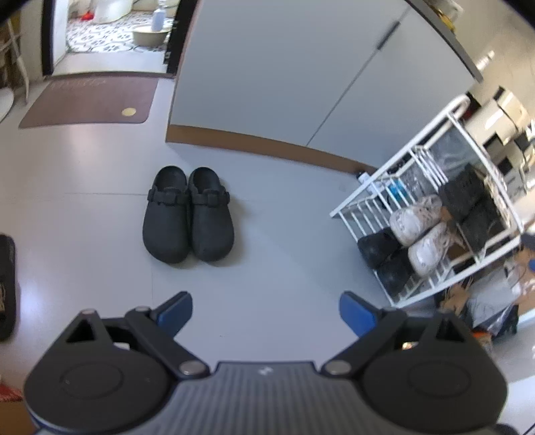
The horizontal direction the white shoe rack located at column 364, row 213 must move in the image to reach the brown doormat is left.
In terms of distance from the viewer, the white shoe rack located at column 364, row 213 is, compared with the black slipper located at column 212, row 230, farther.
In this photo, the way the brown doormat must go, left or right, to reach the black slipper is right.
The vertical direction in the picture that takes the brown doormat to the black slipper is down.
